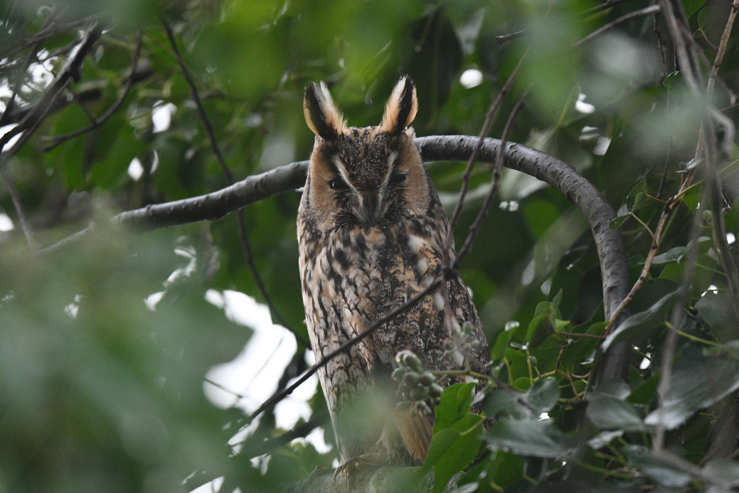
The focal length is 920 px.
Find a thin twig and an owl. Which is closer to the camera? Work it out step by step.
Thin twig: pixel (229, 181), depth ~ 86.1 cm
Owl: pixel (375, 274), depth ~ 76.2 cm
Depths: 76.2 < 86.1
Closer to the camera: owl
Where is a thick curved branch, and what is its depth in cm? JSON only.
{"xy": [428, 153], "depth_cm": 79.6}
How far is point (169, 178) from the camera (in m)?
1.04
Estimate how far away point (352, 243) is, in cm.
78.4
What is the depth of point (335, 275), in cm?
77.7
